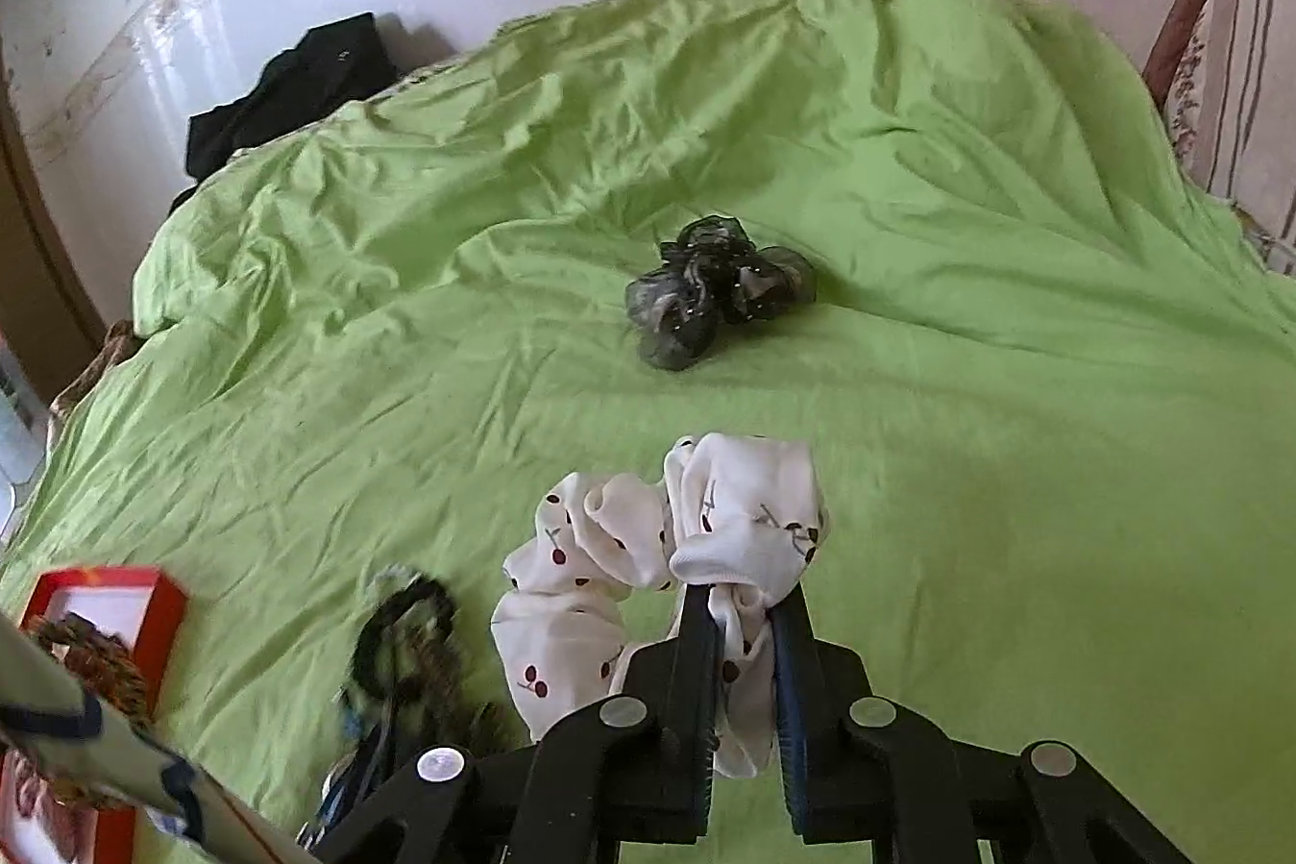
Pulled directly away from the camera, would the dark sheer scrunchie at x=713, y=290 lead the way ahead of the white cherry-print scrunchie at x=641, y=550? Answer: yes
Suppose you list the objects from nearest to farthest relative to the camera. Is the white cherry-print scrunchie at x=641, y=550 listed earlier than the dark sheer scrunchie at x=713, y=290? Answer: yes
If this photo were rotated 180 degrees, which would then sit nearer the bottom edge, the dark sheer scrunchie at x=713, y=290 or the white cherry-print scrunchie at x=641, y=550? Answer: the dark sheer scrunchie
